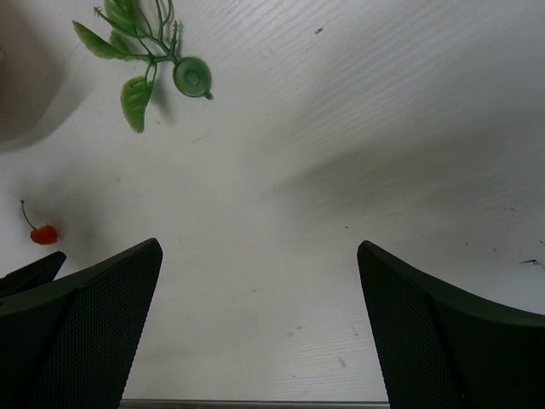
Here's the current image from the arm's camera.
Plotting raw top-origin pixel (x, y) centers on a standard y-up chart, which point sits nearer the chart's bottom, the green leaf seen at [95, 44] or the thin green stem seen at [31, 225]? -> the green leaf
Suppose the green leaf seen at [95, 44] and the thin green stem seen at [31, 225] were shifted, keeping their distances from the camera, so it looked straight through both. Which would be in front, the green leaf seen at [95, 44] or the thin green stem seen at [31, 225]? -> the green leaf
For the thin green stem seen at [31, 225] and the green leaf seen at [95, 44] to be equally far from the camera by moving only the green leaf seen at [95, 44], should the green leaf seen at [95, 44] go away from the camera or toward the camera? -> away from the camera
